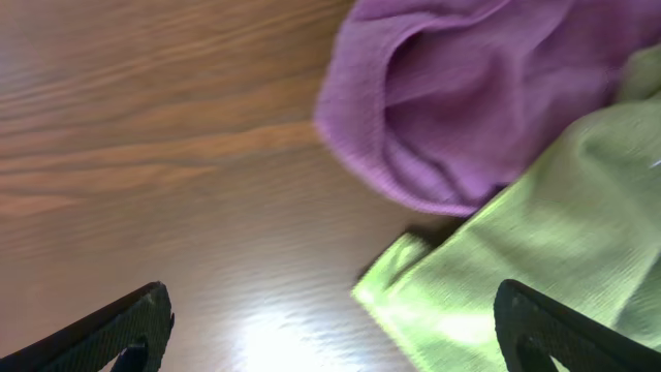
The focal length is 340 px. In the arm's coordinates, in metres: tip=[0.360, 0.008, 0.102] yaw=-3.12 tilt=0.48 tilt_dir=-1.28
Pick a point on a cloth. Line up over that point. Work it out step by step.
Cloth: at (465, 78)
Going straight down, the gripper lands at: (353, 246)
Offset right in the image ≈ 0.057 m
Offset up in the image ≈ 0.088 m
Image right, in the arm's axes = (cos(yaw), sin(yaw)) = (cos(-3.12), sin(-3.12)) = (-1.000, -0.022)
Image up, in the arm's axes = (-sin(yaw), cos(yaw)) = (0.022, -1.000)
Move = offset right * image right + offset up * image up = 0.057 * (-1.000, -0.022) + 0.088 * (0.022, -1.000) = (-0.055, -0.089) m
New position = tip + move = (0.360, 0.008) + (-0.055, -0.089) = (0.305, -0.081) m
Distance to move = sqrt((-0.055)^2 + (-0.089)^2) = 0.105 m
Lined up already (within 0.02 m)? 0.105 >= 0.02, so no
